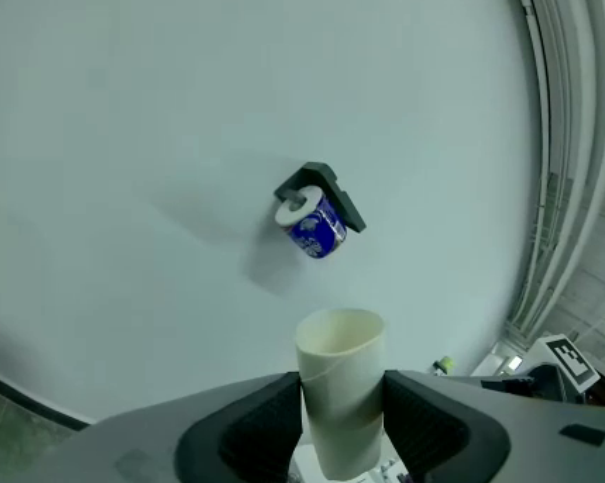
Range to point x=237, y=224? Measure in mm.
442 mm
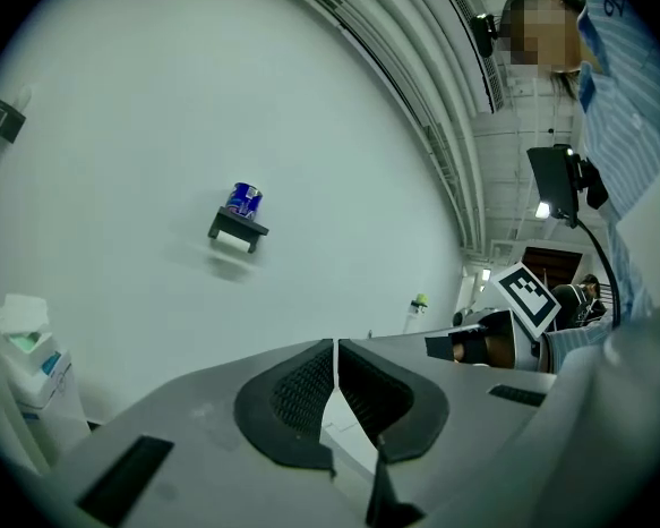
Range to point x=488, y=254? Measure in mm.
3167 mm
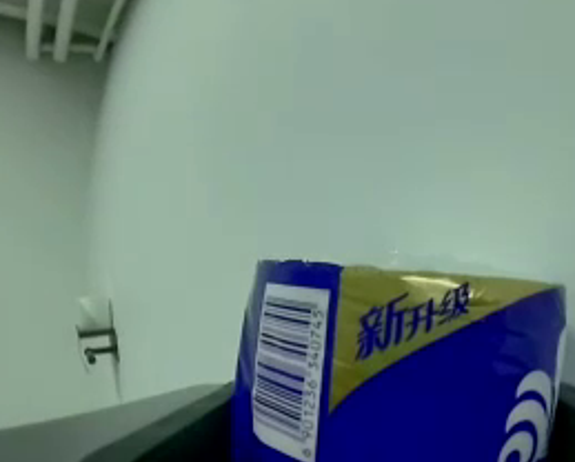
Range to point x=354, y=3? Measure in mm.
221 mm
